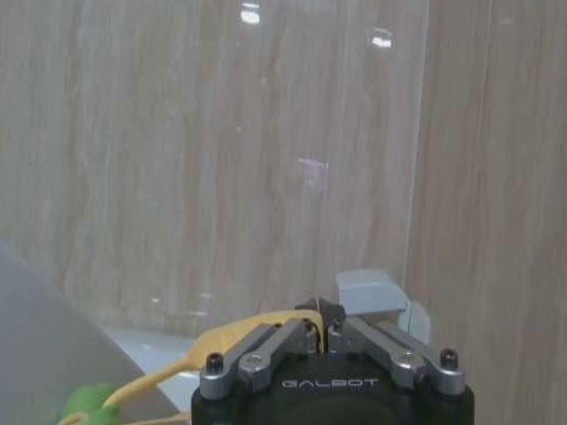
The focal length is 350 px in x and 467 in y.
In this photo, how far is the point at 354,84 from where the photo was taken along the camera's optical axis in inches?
28.03

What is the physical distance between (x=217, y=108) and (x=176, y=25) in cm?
15.2

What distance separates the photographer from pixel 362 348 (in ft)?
0.466

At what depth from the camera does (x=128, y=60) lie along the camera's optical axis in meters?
0.742

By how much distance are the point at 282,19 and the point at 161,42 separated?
253mm

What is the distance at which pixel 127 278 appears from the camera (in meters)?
0.764

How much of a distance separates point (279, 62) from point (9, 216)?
62.2cm

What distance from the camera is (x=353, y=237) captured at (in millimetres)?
726

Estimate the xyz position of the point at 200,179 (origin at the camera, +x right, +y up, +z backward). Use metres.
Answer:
(-0.173, 0.053, -0.746)

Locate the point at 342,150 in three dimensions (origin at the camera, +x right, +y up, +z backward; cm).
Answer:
(12.4, 9.8, -72.2)

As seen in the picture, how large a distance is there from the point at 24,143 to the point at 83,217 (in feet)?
0.545

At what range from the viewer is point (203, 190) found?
0.747m

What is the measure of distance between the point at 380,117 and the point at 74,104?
638 millimetres

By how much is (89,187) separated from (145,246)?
0.150 m

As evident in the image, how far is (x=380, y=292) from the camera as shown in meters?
0.605

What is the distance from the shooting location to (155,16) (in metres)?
0.734

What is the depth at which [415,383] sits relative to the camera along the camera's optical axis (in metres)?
0.117

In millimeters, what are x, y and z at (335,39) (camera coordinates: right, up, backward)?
(107, 269, -711)
